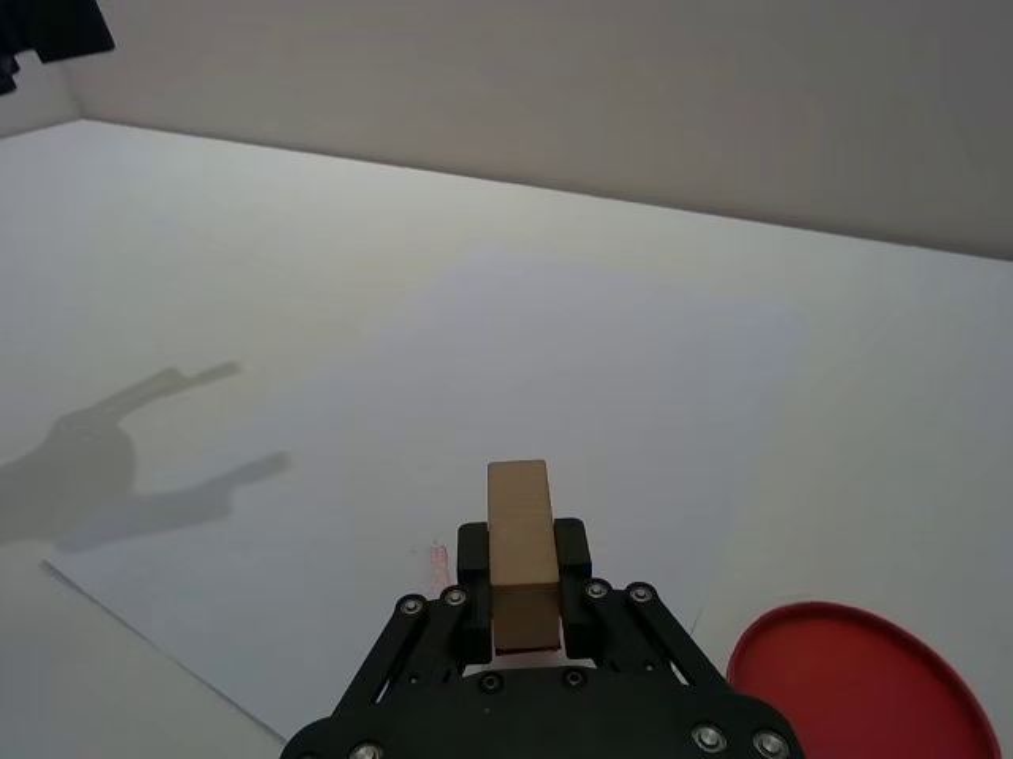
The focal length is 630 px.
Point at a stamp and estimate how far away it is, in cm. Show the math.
Position in the image: (523, 543)
Opposite edges: (518, 460), (528, 650)
Size in pixels = √((528 − 518)² + (650 − 460)²) = 190 px
True size ≈ 5.2 cm
Depth = focal length × true size ÷ size in pixels = 630 × 5.2 ÷ 190 = 17.2 cm
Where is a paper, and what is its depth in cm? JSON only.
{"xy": [553, 364], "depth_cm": 30.6}
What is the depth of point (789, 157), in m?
0.404
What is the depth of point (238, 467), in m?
0.257
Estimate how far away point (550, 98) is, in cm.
45.8
